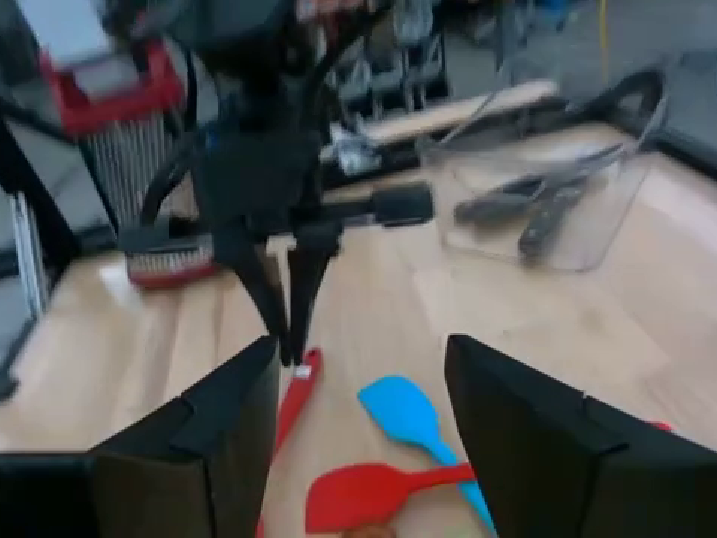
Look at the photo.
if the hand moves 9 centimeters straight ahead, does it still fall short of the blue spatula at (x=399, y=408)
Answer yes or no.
Yes.

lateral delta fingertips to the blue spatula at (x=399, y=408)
Right by 4.8 centimeters.

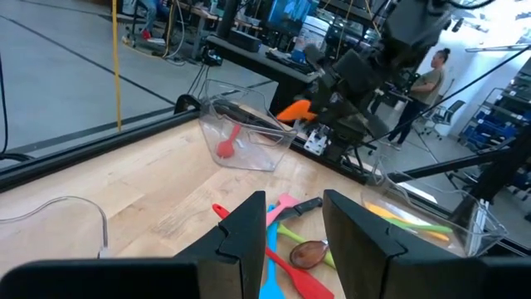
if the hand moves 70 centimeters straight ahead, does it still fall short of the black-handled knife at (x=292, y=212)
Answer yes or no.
No.

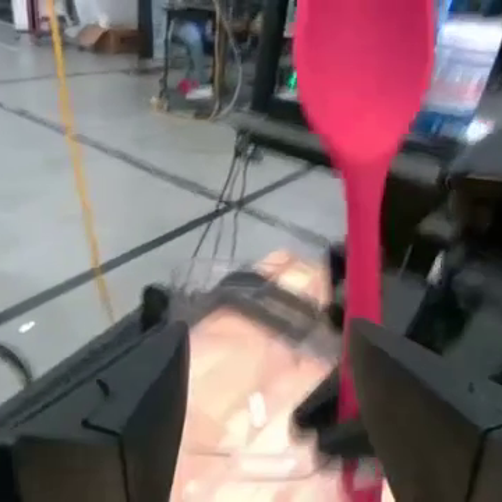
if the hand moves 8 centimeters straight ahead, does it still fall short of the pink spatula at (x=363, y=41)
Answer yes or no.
No.

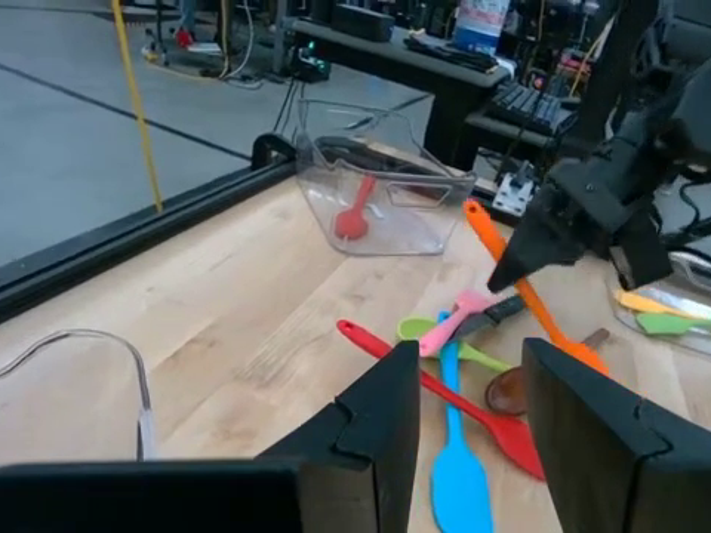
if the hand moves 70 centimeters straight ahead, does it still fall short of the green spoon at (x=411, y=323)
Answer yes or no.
No.

